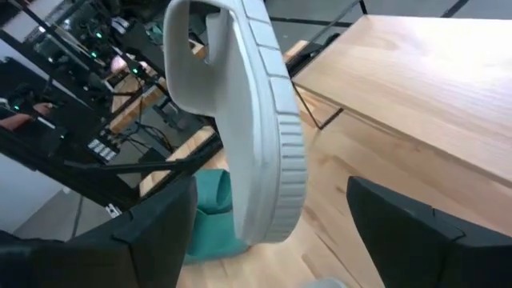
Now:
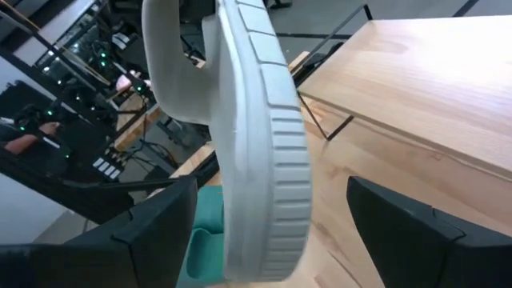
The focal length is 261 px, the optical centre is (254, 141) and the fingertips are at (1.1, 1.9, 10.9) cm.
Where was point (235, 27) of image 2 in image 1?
[247, 41]
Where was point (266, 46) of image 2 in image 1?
[273, 60]
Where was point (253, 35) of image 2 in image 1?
[262, 50]
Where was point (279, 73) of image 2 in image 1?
[284, 85]
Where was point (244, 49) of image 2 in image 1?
[255, 61]
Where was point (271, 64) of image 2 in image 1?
[278, 77]
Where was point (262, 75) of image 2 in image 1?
[271, 86]
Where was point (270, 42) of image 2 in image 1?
[276, 56]
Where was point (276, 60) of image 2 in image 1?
[281, 73]
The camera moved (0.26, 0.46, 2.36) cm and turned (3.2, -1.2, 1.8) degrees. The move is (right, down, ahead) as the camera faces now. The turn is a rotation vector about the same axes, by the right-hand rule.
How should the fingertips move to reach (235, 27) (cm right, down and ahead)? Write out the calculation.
In image 1: (247, 41)
Lens distortion: small
Without the rotation = (247, 41) rotated by (-3.2, 1.2, -1.8) degrees = (250, 58)
Disparity in y = 58 − 27 = 31 px
Pixels from centre = 58 − 141 = -83 px
Depth = (focal length × move down − pixels from centre × move ahead) / disparity = (261 × 0.46 − (-83) × 2.36) / 31 = (120.06 − (-195.88)) / 31 = 315.94 / 31 = 10.2 cm
Right of the camera = (x − centre x) × depth / focal length = (235 − 254) × 10.2 / 261 = -0.7 cm
Down from the camera = (y − centre y) × depth / focal length = (27 − 141) × 10.2 / 261 = -4.5 cm
From the fingertips = (right, down, depth) − fingertips = (-0.7, -4.5, 10.2) − (1.1, 1.9, 10.9) = (-1.8, -6.4, -0.7) cm
Would the fingertips close on that exact spot? no
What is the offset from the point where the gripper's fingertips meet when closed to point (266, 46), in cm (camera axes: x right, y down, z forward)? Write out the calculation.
In image 1: (273, 60)
Lens distortion: small
Without the rotation = (273, 60) rotated by (-3.2, 1.2, -1.8) degrees = (276, 75)
Disparity in y = 75 − 46 = 29 px
Pixels from centre = 75 − 141 = -66 px
Depth = (focal length × move down − pixels from centre × move ahead) / disparity = (261 × 0.46 − (-66) × 2.36) / 29 = (120.06 − (-155.76)) / 29 = 275.82 / 29 = 9.5 cm
Right of the camera = (x − centre x) × depth / focal length = (266 − 254) × 9.5 / 261 = 0.4 cm
Down from the camera = (y − centre y) × depth / focal length = (46 − 141) × 9.5 / 261 = -3.5 cm
From the fingertips = (right, down, depth) − fingertips = (0.4, -3.5, 9.5) − (1.1, 1.9, 10.9) = (-0.7, -5.4, -1.4) cm
Would the fingertips close on that exact spot? no
